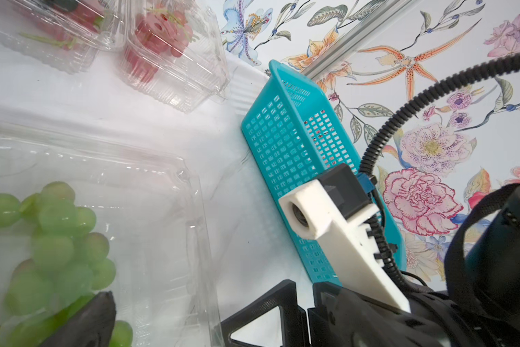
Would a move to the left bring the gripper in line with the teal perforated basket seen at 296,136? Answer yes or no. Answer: no
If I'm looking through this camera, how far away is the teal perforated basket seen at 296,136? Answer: 314 mm
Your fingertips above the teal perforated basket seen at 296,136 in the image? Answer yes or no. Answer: no
